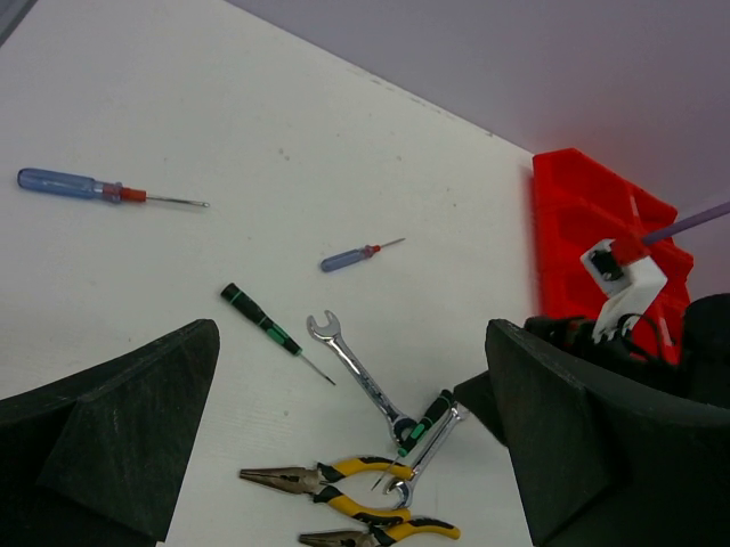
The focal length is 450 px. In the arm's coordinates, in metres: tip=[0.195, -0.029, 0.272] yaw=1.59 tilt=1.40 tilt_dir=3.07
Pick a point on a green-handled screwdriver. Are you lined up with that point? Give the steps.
Green-handled screwdriver: at (232, 293)
Going straight down, the gripper lands at: (213, 443)
Error right in the picture ≈ -0.005 m (measured in the arm's xy plane; from this camera angle, the point appears right of the landing spot)
Error up in the picture ≈ 0.136 m
Picture right, in the arm's axes = (cos(yaw), sin(yaw)) = (cos(1.59), sin(1.59)) = (-0.019, 1.000)
Picture up, in the arm's axes = (-sin(yaw), cos(yaw)) = (-1.000, -0.019)
Move = error right * picture right + error up * picture up = -0.005 * (-0.019, 1.000) + 0.136 * (-1.000, -0.019) = (-0.136, -0.008) m
Target = tip + move = (0.195, -0.029) + (-0.136, -0.008) = (0.059, -0.037) m
Length of the move = sqrt((-0.136)^2 + (-0.008)^2) = 0.136 m
Lined up (within 0.02 m)? 0.136 >= 0.02, so no
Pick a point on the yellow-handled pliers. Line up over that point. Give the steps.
Yellow-handled pliers: at (315, 481)
Going straight down, the gripper lands at: (213, 443)
Error right in the picture ≈ 0.091 m
Error up in the picture ≈ -0.029 m
Picture right, in the arm's axes = (cos(yaw), sin(yaw)) = (cos(1.59), sin(1.59)) = (-0.019, 1.000)
Picture up, in the arm's axes = (-sin(yaw), cos(yaw)) = (-1.000, -0.019)
Move = error right * picture right + error up * picture up = 0.091 * (-0.019, 1.000) + (-0.029) * (-1.000, -0.019) = (0.027, 0.092) m
Target = tip + move = (0.195, -0.029) + (0.027, 0.092) = (0.222, 0.063) m
Length of the move = sqrt(0.027^2 + 0.092^2) = 0.096 m
Already lined up (within 0.02 m)? 0.096 >= 0.02, so no
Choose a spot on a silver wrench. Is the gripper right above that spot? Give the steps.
Silver wrench: at (327, 335)
Going straight down, the gripper lands at: (213, 443)
Error right in the picture ≈ 0.099 m
Error up in the picture ≈ 0.114 m
Picture right, in the arm's axes = (cos(yaw), sin(yaw)) = (cos(1.59), sin(1.59)) = (-0.019, 1.000)
Picture up, in the arm's axes = (-sin(yaw), cos(yaw)) = (-1.000, -0.019)
Move = error right * picture right + error up * picture up = 0.099 * (-0.019, 1.000) + 0.114 * (-1.000, -0.019) = (-0.116, 0.097) m
Target = tip + move = (0.195, -0.029) + (-0.116, 0.097) = (0.079, 0.068) m
Length of the move = sqrt((-0.116)^2 + 0.097^2) = 0.151 m
Lined up (within 0.02 m)? 0.151 >= 0.02, so no
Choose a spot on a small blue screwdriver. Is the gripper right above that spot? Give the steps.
Small blue screwdriver: at (350, 256)
Going straight down, the gripper lands at: (213, 443)
Error right in the picture ≈ 0.121 m
Error up in the picture ≈ 0.214 m
Picture right, in the arm's axes = (cos(yaw), sin(yaw)) = (cos(1.59), sin(1.59)) = (-0.019, 1.000)
Picture up, in the arm's axes = (-sin(yaw), cos(yaw)) = (-1.000, -0.019)
Move = error right * picture right + error up * picture up = 0.121 * (-0.019, 1.000) + 0.214 * (-1.000, -0.019) = (-0.216, 0.117) m
Target = tip + move = (0.195, -0.029) + (-0.216, 0.117) = (-0.021, 0.088) m
Length of the move = sqrt((-0.216)^2 + 0.117^2) = 0.246 m
Lined up (within 0.02 m)? 0.246 >= 0.02, so no
